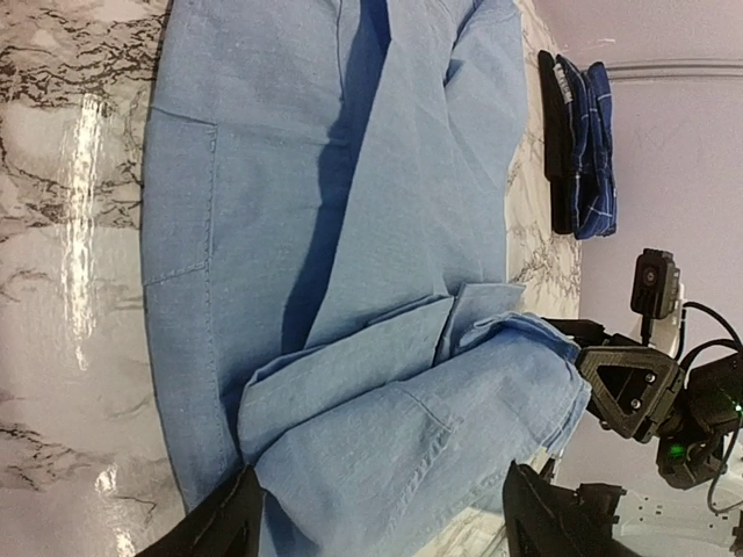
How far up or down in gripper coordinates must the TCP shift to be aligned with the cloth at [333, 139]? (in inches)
up 3.1 in

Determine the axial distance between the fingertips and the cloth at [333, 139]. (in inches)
3.5 in

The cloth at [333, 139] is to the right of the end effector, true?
no

